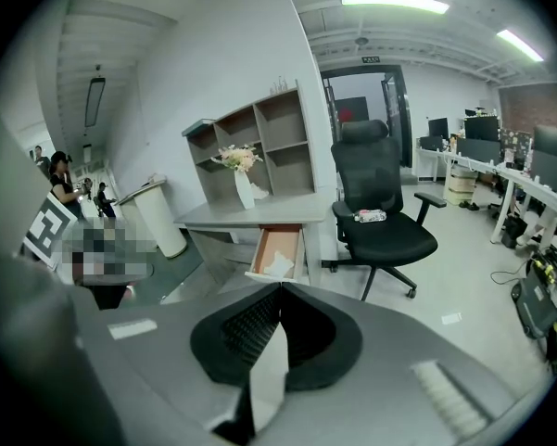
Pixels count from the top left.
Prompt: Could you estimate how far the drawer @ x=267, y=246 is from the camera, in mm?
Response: about 653mm

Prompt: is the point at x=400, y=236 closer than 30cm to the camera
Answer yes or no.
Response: no

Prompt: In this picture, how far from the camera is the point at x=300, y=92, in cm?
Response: about 51.0cm

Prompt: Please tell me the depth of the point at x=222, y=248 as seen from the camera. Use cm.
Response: about 123.2cm

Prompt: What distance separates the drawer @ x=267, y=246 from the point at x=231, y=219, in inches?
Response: about 8.7in

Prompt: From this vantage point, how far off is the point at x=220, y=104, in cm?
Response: about 77.1cm

